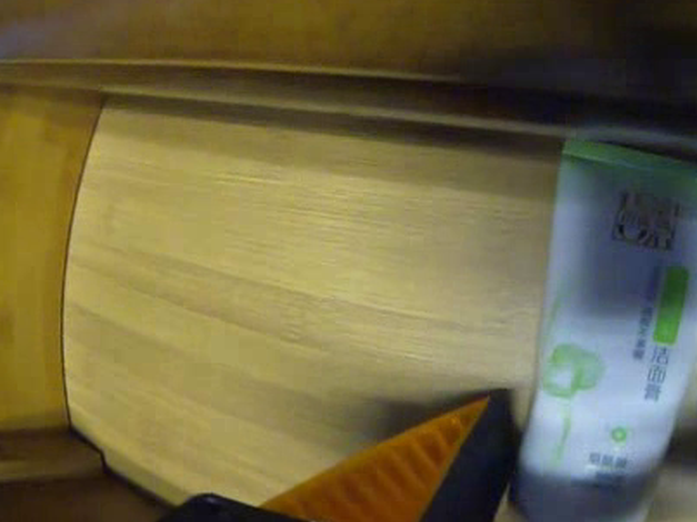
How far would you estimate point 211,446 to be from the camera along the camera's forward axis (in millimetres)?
210

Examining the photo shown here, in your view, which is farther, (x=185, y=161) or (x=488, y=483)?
(x=185, y=161)

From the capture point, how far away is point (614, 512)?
4.95 inches

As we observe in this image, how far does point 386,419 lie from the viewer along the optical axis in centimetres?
17.3

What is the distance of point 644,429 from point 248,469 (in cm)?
14.5

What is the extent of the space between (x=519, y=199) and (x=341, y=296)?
65 mm

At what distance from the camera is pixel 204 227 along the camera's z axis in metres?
0.21

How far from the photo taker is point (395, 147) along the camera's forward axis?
0.558 feet

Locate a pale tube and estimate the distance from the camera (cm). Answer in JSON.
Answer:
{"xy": [626, 346], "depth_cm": 11.7}

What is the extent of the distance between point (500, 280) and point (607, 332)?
4.1cm

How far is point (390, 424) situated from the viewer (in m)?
0.17

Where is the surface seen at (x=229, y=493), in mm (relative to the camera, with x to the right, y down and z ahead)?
(-61, 103, 208)

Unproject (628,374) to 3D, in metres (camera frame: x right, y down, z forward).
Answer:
(0.062, 0.032, 0.119)

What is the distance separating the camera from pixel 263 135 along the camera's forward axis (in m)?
0.20

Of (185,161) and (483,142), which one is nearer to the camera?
(483,142)

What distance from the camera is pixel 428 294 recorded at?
165mm

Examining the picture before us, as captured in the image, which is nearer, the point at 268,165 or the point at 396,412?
the point at 396,412

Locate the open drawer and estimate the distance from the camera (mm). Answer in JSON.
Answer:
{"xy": [298, 292], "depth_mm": 187}

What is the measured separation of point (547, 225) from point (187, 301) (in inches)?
5.40
